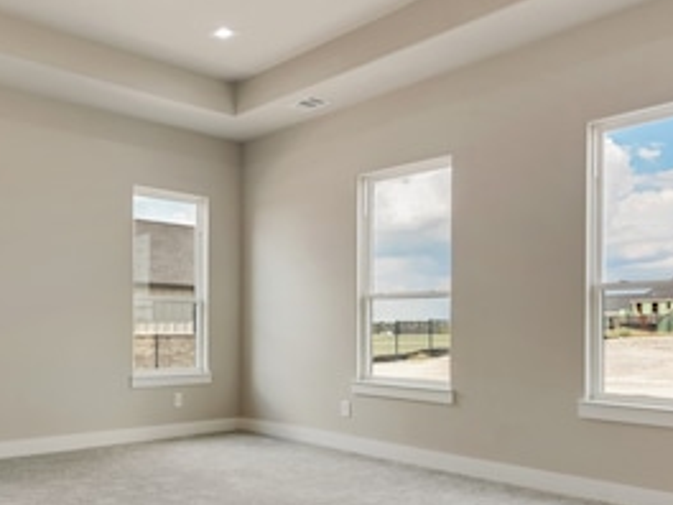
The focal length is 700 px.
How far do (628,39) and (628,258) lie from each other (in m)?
1.25

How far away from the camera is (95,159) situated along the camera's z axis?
5606 millimetres

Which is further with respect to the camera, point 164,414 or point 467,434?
point 164,414

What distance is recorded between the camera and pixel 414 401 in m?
5.34

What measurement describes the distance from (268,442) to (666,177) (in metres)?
3.46

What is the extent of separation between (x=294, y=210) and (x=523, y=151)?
2112 mm

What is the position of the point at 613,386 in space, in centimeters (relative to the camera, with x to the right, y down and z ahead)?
(158, 82, 455)

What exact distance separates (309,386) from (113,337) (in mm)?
1740

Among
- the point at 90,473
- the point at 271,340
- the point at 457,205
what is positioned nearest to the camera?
the point at 90,473

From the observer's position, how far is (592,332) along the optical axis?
4616 millimetres

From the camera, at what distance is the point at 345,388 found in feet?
19.1

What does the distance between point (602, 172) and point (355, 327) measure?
2.09 m

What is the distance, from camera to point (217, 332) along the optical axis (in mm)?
6517

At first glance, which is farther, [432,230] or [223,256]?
[223,256]

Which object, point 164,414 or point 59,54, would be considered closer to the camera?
point 59,54

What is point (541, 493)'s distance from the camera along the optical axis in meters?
4.52

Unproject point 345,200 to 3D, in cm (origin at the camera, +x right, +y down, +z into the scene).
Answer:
(2, -41, 597)

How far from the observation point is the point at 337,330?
5.93 meters

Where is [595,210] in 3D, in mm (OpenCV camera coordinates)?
(1493, -224, 4699)

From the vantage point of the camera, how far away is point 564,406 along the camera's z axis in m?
4.63

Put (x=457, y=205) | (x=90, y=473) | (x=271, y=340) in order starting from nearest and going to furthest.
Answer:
(x=90, y=473)
(x=457, y=205)
(x=271, y=340)

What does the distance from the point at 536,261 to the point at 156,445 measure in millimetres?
3210

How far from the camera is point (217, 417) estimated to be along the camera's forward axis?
21.1 feet
